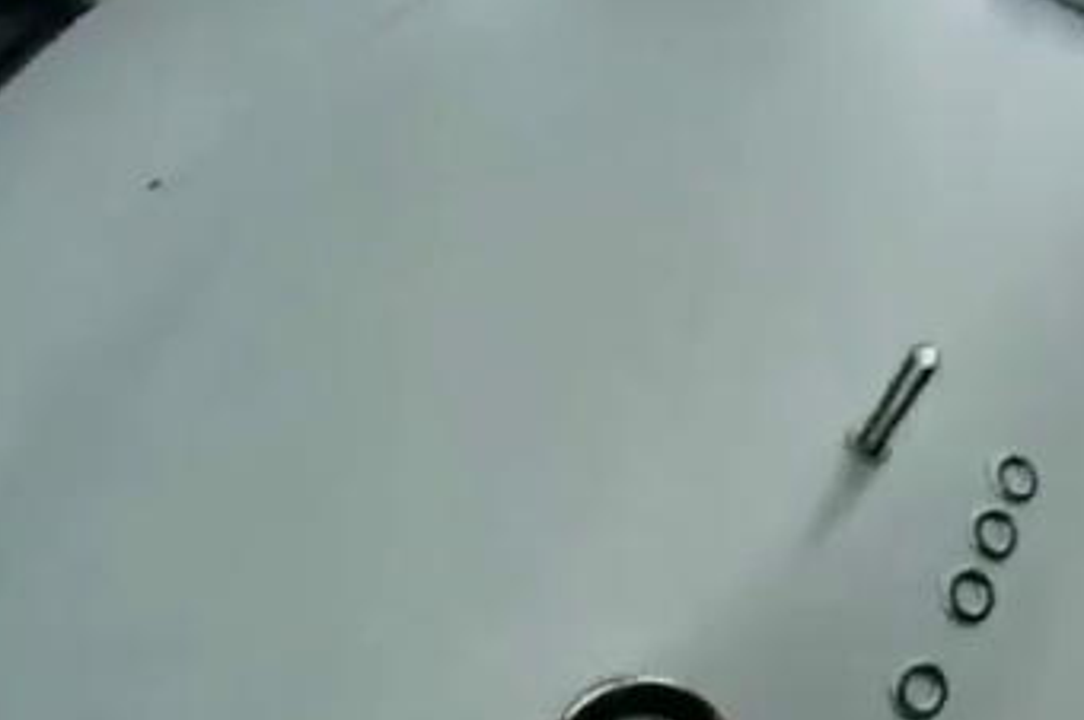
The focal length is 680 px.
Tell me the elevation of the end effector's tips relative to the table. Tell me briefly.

The tool tip's height over the table is 7.7 cm.

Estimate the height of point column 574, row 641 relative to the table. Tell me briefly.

Point column 574, row 641 is 0.0 cm above the table.

